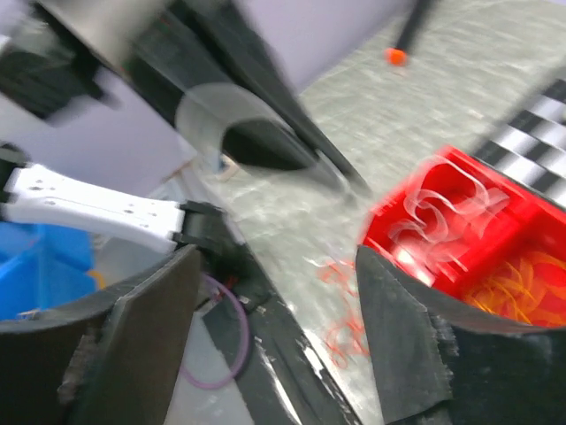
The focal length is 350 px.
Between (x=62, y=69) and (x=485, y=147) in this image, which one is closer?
(x=62, y=69)

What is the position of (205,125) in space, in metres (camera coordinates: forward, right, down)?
(0.181, -0.044, -0.044)

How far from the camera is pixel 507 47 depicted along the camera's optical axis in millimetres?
609

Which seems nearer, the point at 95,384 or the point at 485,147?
the point at 95,384

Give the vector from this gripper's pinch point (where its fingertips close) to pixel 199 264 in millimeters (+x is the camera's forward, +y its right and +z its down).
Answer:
(2, -34, 5)

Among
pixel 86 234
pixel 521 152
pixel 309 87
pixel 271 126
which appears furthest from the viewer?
pixel 309 87

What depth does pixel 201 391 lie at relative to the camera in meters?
0.505

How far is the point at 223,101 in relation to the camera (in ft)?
0.539

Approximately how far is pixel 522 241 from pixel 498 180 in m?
0.080

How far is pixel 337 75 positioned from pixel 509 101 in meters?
0.338

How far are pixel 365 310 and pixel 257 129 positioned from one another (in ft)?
0.317

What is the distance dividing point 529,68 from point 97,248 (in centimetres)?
89.4

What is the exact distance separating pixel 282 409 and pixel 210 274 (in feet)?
0.737

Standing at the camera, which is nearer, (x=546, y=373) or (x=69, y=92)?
(x=546, y=373)

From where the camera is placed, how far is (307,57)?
0.759m

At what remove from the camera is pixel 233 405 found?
47.6 centimetres

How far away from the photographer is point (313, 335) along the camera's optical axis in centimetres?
48.7

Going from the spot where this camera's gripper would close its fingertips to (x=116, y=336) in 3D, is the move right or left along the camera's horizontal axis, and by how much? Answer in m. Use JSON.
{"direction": "left", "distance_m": 0.035}

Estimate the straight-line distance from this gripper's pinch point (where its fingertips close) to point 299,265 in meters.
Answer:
0.408

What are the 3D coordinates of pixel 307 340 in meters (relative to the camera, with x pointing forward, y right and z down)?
(0.486, 0.025, 0.182)

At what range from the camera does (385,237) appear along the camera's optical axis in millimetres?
494

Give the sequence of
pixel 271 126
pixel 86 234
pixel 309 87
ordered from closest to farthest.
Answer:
pixel 271 126 < pixel 86 234 < pixel 309 87

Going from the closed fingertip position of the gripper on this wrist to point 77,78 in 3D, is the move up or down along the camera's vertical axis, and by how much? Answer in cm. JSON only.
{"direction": "up", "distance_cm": 10.7}

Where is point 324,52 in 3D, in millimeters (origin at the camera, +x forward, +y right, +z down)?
(772, 76, -352)

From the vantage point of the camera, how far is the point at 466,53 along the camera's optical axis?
639 millimetres

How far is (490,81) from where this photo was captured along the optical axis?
1.930 ft

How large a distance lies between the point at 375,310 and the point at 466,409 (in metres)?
0.057
